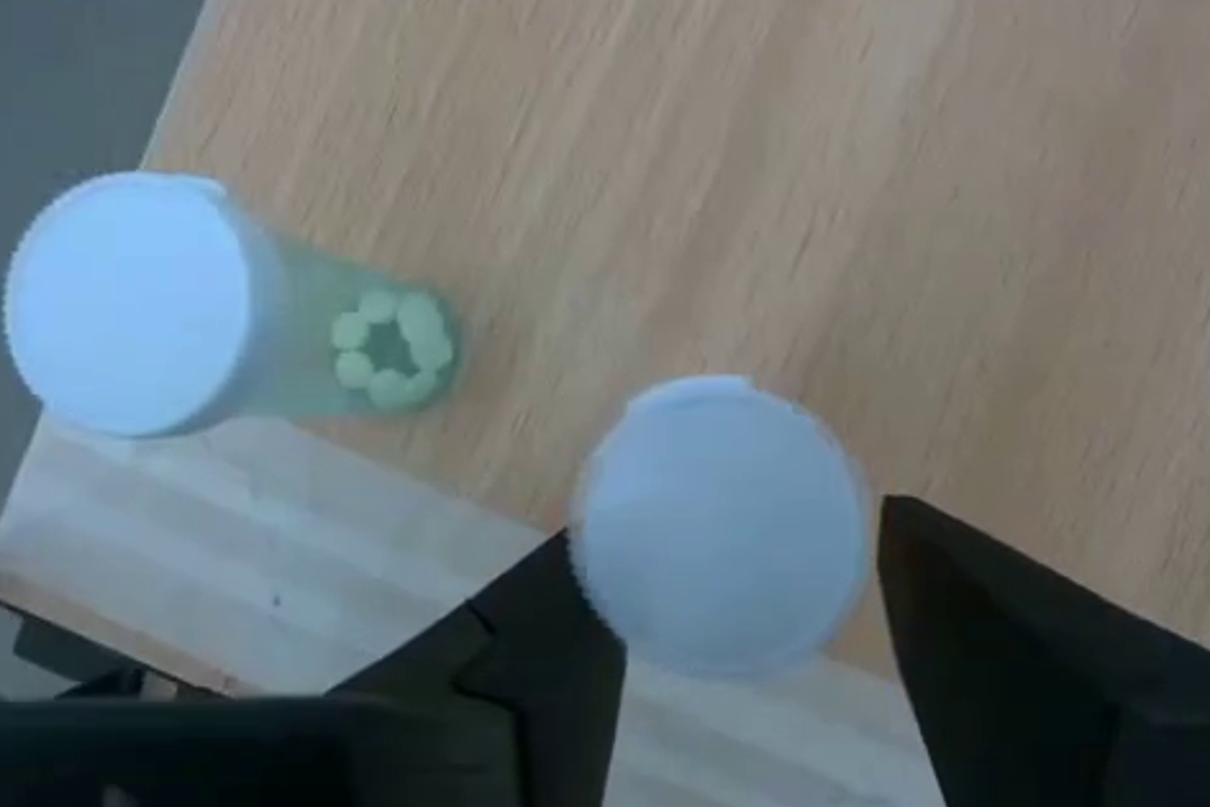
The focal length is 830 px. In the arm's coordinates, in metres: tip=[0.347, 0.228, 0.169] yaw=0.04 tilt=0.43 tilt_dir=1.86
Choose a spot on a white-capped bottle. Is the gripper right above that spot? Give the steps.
White-capped bottle: pixel (716, 531)
Spot straight below the gripper: (754, 536)
Error right in the picture: about -0.002 m
Error up in the picture: about 0.005 m
Picture right, in the arm's axes = (cos(yaw), sin(yaw)) = (cos(0.04), sin(0.04)) = (0.999, 0.040)
Picture up, in the arm's axes = (-sin(yaw), cos(yaw)) = (-0.040, 0.999)
Move = error right * picture right + error up * picture up = -0.002 * (0.999, 0.040) + 0.005 * (-0.040, 0.999) = (-0.002, 0.005) m
New position = tip + move = (0.347, 0.228) + (-0.002, 0.005) = (0.345, 0.233) m
Distance to move = sqrt((-0.002)^2 + 0.005^2) = 0.005 m
Lined up (within 0.02 m)? 0.005 < 0.02, so yes
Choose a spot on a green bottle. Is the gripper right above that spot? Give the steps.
Green bottle: pixel (196, 321)
Spot straight below the gripper: (754, 536)
Error right in the picture: about -0.052 m
Error up in the picture: about 0.024 m
Picture right, in the arm's axes = (cos(yaw), sin(yaw)) = (cos(0.04), sin(0.04)) = (0.999, 0.040)
Picture up, in the arm's axes = (-sin(yaw), cos(yaw)) = (-0.040, 0.999)
Move = error right * picture right + error up * picture up = -0.052 * (0.999, 0.040) + 0.024 * (-0.040, 0.999) = (-0.053, 0.022) m
New position = tip + move = (0.347, 0.228) + (-0.053, 0.022) = (0.294, 0.250) m
Distance to move = sqrt((-0.053)^2 + 0.022^2) = 0.057 m
Lined up (within 0.02 m)? 0.057 >= 0.02, so no
